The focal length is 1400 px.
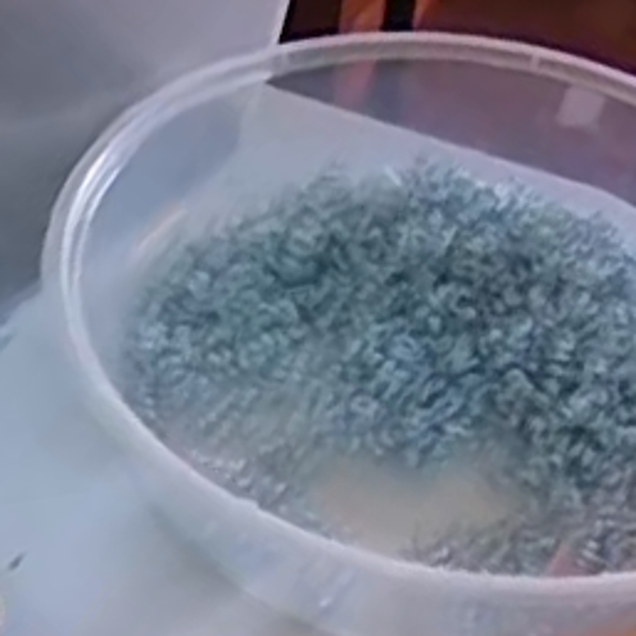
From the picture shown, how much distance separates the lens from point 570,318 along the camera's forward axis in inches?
17.00

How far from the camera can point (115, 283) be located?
0.444 meters

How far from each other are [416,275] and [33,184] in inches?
4.81

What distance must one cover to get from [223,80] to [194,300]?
0.077 meters

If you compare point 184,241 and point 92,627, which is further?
point 184,241

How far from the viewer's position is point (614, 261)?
45.9 cm

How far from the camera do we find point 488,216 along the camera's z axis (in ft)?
1.525

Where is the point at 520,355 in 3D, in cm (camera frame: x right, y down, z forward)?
(6.2, 1.1, 42.3)

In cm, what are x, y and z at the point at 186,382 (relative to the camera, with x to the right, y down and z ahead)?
(-3.8, 1.9, 42.2)

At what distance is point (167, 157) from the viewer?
0.513m

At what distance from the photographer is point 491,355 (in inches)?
16.72

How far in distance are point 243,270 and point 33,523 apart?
10.9 centimetres

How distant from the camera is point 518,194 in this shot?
47.7 centimetres

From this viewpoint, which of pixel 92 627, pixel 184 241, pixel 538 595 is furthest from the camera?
pixel 184 241

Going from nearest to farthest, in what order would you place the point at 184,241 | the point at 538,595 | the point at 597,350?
the point at 538,595 < the point at 597,350 < the point at 184,241

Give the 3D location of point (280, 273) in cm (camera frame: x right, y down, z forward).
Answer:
(-1.2, -1.4, 45.3)

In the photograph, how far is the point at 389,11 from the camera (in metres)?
1.641

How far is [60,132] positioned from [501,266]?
0.146m

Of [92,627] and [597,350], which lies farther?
[597,350]

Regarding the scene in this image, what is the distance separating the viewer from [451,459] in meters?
0.406

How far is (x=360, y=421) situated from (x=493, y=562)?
5.9cm

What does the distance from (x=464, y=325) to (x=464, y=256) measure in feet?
0.098
